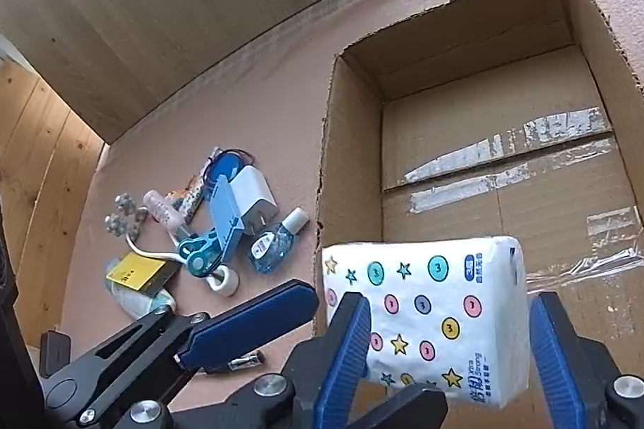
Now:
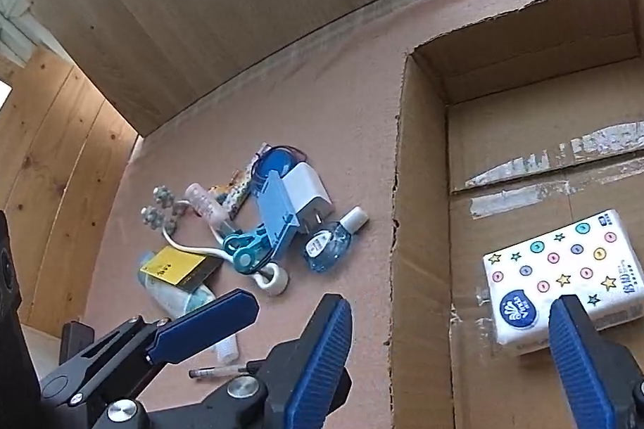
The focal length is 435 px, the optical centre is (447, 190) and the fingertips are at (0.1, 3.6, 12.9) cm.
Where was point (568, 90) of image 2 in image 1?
[500, 82]
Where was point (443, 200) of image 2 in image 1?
[375, 198]
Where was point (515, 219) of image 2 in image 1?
[445, 215]
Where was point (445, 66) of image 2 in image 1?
[376, 65]
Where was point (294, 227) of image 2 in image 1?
[240, 230]
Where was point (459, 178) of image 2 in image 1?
[392, 175]
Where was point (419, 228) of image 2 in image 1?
[347, 229]
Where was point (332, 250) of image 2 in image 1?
[276, 251]
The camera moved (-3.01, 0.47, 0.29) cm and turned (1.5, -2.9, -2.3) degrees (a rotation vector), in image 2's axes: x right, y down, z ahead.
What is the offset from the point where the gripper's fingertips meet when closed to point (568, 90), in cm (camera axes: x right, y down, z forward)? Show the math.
In image 1: (500, 82)
Lens distortion: too large to triangulate
Depth ≈ 28.7 cm
Right of the camera ≈ 8.3 cm
Down from the camera ≈ -6.9 cm
Offset = (right, down, depth) - fingertips = (8.3, -6.9, 28.7) - (0.1, 3.6, 12.9) = (8.2, -10.5, 15.8) cm
Between the fingers? no
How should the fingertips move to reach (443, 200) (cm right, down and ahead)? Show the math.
In image 1: (375, 198)
Lens distortion: small
With the camera's turn undone = (375, 198) rotated by (-1.5, 2.9, 2.3) degrees = (397, 207)
Shift in x = 397 - 443 = -46 px
Pixels from centre = 397 - 447 = -50 px
Depth = (focal length * move right - pixels from centre * move ahead) / shift = (435 * (-3.01) - (-50) * 0.29) / (-46) = (-1309.35 - (-14.5)) / (-46) = -1294.85 / (-46) = 28.1 cm
Right of the camera = (x - centre x) * depth / focal length = (443 - 447) * 28.1 / 435 = -0.3 cm
Down from the camera = (y - centre y) * depth / focal length = (200 - 190) * 28.1 / 435 = 0.6 cm
Offset = (right, down, depth) - fingertips = (-0.3, 0.6, 28.1) - (0.1, 3.6, 12.9) = (-0.4, -3.0, 15.2) cm
Between the fingers? no
